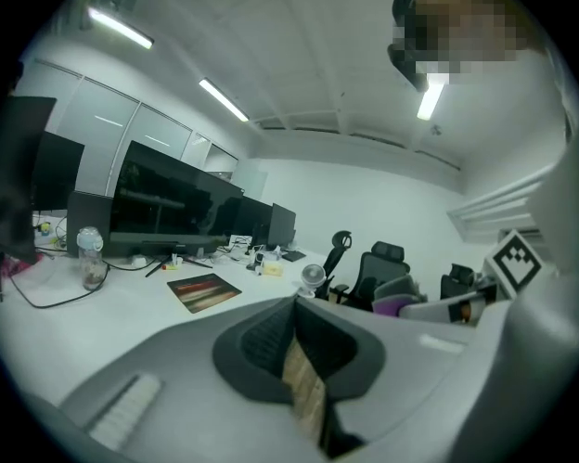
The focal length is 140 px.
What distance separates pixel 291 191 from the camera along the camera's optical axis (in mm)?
3170

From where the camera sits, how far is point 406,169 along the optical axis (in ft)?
7.754

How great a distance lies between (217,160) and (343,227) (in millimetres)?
3419

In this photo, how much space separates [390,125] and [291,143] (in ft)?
8.043

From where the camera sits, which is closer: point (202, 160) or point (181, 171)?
point (181, 171)

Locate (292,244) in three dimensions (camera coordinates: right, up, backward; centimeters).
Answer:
(4.2, -17.0, -180.4)

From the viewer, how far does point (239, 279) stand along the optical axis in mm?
669

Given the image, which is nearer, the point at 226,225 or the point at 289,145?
the point at 226,225

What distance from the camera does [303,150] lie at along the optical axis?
3217 millimetres

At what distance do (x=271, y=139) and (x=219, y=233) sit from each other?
3.902m

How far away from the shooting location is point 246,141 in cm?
355.2

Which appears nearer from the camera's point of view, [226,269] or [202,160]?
[226,269]

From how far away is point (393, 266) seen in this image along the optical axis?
4.116 ft

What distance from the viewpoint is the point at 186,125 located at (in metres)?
2.075

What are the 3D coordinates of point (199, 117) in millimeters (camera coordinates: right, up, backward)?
(-1966, 2447, -2197)

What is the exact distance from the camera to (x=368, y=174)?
263.3cm

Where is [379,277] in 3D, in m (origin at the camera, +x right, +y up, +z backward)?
(0.971, -0.511, -1.323)

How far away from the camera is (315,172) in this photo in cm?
304.3

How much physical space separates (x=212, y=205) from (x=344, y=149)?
3.304 metres

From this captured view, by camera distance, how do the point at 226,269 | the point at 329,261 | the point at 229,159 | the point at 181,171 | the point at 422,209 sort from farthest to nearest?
the point at 229,159, the point at 422,209, the point at 329,261, the point at 226,269, the point at 181,171

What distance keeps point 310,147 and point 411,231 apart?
9.899 ft

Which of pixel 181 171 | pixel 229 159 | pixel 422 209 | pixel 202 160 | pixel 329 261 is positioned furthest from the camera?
pixel 229 159

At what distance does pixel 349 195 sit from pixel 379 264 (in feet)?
5.887
